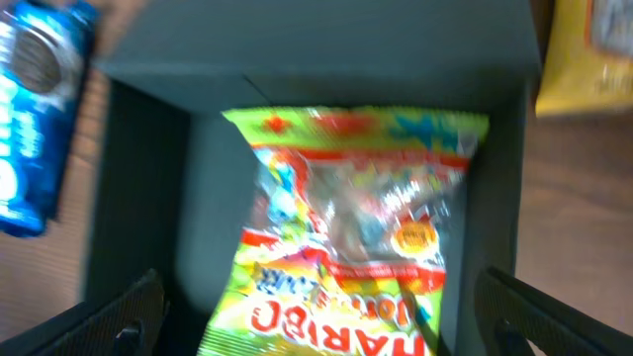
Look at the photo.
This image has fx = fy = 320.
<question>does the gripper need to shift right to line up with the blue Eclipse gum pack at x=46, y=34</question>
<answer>no</answer>
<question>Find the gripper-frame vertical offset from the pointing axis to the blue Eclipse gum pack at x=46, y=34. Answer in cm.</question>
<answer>up by 7.0</answer>
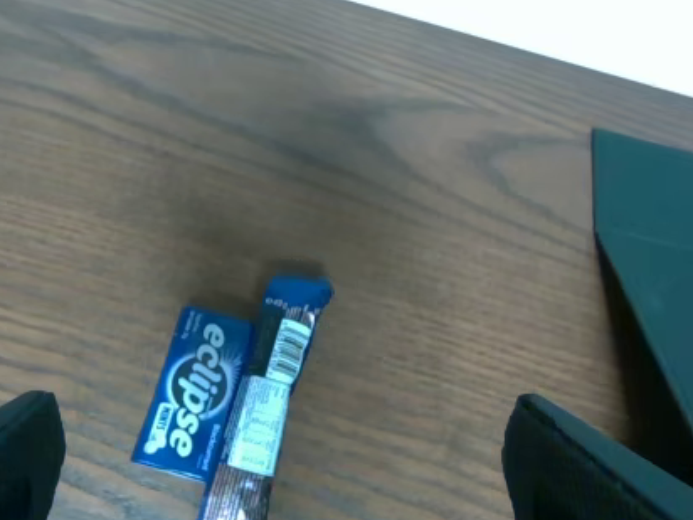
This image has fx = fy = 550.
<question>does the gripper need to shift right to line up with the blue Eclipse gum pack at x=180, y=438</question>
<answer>no</answer>
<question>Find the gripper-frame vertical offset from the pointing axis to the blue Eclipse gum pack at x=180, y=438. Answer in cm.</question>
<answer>down by 12.3</answer>
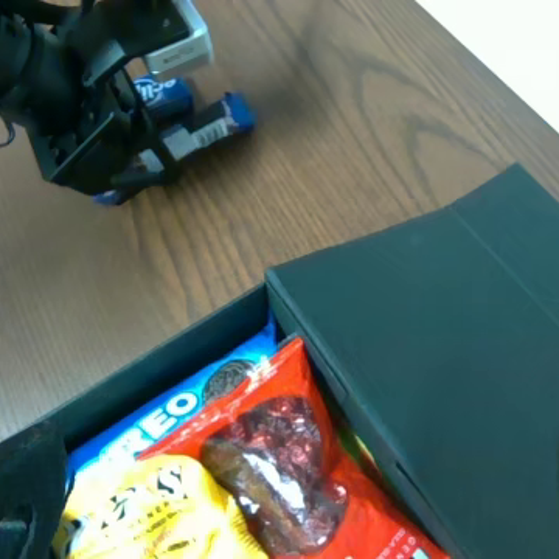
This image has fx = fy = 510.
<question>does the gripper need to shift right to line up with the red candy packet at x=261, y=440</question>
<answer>no</answer>
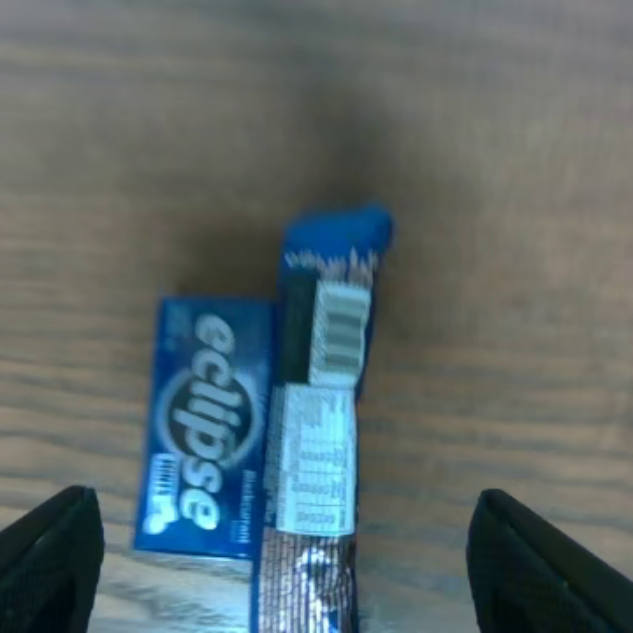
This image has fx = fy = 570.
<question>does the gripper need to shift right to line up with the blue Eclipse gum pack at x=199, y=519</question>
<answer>no</answer>
